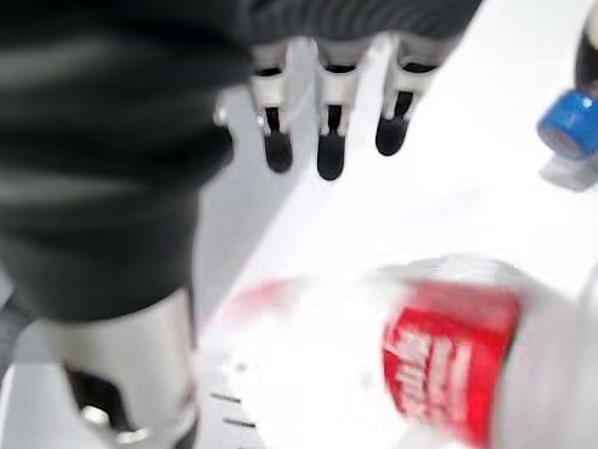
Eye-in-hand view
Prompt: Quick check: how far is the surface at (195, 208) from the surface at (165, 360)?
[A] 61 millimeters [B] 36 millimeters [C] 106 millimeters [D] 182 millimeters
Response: B

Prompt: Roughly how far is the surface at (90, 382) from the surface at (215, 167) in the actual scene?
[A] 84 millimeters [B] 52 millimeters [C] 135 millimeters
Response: B

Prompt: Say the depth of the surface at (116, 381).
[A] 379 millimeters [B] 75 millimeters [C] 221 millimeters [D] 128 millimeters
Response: B

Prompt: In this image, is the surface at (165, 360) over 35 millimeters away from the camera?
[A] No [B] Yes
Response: B

